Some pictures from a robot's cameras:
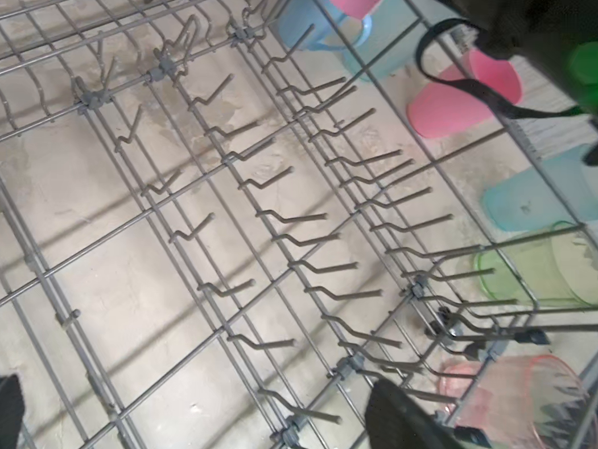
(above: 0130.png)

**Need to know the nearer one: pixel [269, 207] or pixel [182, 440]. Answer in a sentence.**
Between pixel [182, 440] and pixel [269, 207], the nearer to the camera turns out to be pixel [182, 440].

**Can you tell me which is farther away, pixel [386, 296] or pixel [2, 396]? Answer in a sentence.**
As for pixel [386, 296] and pixel [2, 396], the farther away is pixel [386, 296].

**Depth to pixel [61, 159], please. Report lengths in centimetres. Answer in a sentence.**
The camera is separated from pixel [61, 159] by 29.6 cm.

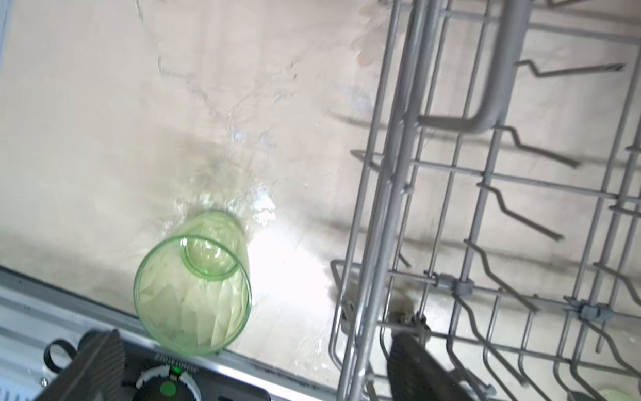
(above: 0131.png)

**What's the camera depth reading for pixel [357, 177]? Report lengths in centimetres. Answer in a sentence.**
Pixel [357, 177] has a depth from the camera of 32.7 cm.

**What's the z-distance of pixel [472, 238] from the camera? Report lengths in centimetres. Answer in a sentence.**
Measured from the camera, pixel [472, 238] is 34.9 cm away.

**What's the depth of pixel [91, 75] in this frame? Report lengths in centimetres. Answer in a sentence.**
The image puts pixel [91, 75] at a depth of 27.1 cm.

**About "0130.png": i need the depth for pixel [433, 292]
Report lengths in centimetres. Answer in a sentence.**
Pixel [433, 292] is at a depth of 48.1 cm.

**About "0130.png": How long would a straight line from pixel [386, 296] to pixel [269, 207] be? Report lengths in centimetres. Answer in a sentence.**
From pixel [386, 296] to pixel [269, 207] it is 15.5 cm.

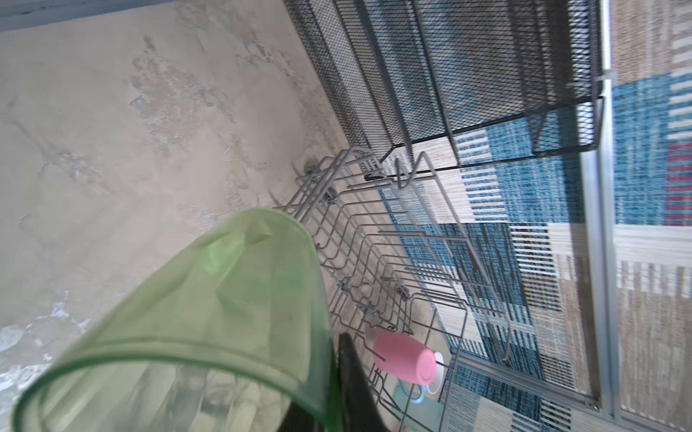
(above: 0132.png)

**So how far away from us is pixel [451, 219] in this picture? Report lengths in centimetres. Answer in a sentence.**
The scene depth at pixel [451, 219] is 57.7 cm.

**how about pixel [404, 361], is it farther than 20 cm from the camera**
yes

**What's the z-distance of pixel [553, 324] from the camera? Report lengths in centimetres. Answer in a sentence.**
Pixel [553, 324] is at a depth of 58.1 cm.

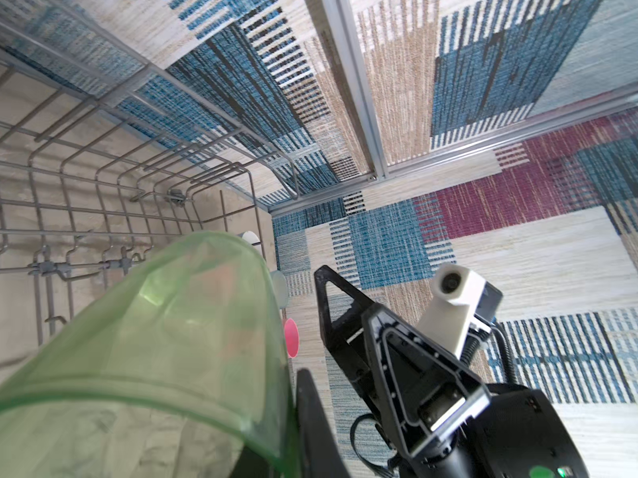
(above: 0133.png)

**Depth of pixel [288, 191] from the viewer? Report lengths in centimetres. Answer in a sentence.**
The depth of pixel [288, 191] is 84.4 cm.

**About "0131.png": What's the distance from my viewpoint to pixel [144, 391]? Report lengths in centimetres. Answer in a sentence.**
Measured from the camera, pixel [144, 391] is 32.6 cm away.

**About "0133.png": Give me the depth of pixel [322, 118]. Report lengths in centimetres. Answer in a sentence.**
From the look of it, pixel [322, 118] is 56.5 cm from the camera.

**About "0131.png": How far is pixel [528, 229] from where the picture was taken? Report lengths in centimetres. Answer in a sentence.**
From where the picture was taken, pixel [528, 229] is about 35.5 cm away.

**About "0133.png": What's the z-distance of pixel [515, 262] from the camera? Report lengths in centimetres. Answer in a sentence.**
In camera coordinates, pixel [515, 262] has a depth of 69.7 cm.

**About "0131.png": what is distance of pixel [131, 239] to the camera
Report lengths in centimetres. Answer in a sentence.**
Pixel [131, 239] lies at roughly 31.2 cm from the camera.

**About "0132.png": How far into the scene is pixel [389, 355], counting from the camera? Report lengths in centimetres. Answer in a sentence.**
From the look of it, pixel [389, 355] is 46.6 cm from the camera.

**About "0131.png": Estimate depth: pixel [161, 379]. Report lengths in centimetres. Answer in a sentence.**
Looking through the camera, pixel [161, 379] is about 33.2 cm away.

